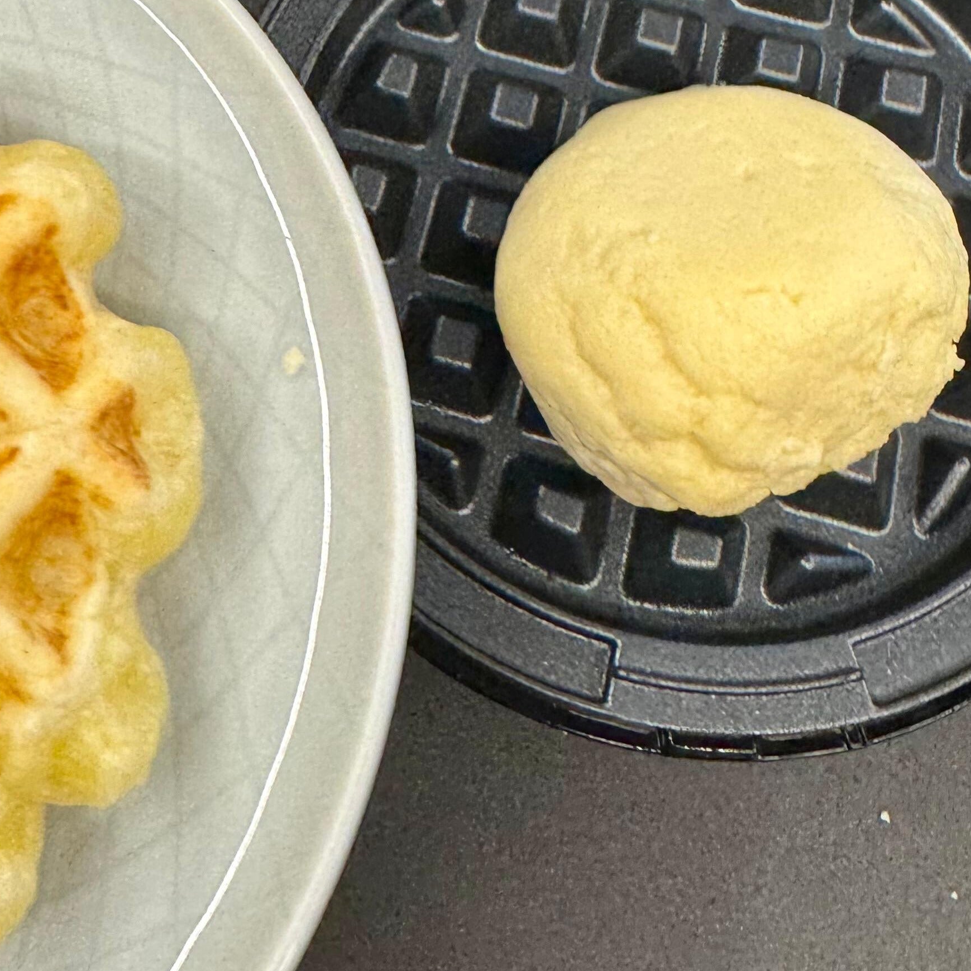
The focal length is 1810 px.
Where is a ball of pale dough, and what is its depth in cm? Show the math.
Position in the image: (729, 296)
Edge pixels: (500, 316), (966, 272)
Size in the image = √((966 − 500)² + (316 − 272)²) = 468 px
Real size ≈ 6.2 cm
Distance = focal length × real size / size in the image = 1810 × 6.2 / 468 = 24.0 cm
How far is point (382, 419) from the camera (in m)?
0.230
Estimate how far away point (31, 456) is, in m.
0.219
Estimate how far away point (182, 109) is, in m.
0.239
